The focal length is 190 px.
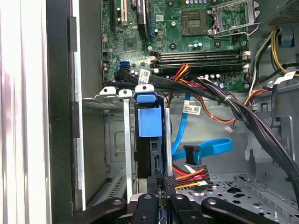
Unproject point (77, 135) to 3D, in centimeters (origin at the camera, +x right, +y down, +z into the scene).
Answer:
(-6.2, 1.9, 16.0)

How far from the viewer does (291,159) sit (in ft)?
0.624

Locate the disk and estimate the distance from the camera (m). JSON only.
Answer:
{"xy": [149, 122], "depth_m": 0.169}

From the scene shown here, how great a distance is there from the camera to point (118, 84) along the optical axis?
263 mm

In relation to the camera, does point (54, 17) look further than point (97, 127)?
No

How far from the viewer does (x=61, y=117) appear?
0.155m

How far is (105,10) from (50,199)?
11.79 inches

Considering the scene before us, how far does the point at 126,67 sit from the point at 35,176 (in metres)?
0.257

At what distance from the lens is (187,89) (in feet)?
0.807

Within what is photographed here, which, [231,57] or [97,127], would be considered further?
[231,57]

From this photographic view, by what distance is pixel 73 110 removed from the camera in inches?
6.29

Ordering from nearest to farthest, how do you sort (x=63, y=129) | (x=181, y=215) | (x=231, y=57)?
(x=181, y=215), (x=63, y=129), (x=231, y=57)

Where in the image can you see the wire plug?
(202,183)

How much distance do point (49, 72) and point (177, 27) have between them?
23.4 centimetres

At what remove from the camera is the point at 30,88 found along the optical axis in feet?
1.114

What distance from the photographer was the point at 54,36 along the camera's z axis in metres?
0.158

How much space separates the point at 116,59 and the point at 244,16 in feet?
0.739

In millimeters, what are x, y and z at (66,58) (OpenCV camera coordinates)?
(-69, -47, 157)

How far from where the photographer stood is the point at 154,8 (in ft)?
1.039
